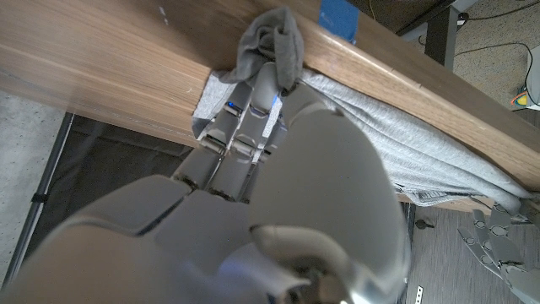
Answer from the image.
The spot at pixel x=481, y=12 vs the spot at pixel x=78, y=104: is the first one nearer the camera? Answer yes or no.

No.

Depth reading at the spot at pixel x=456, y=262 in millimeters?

1413 millimetres.

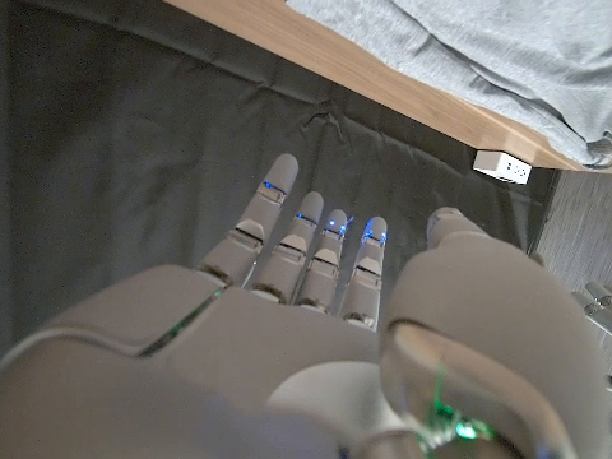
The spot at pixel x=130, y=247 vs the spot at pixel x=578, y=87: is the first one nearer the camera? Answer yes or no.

No.

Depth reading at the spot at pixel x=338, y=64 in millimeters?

423 millimetres.

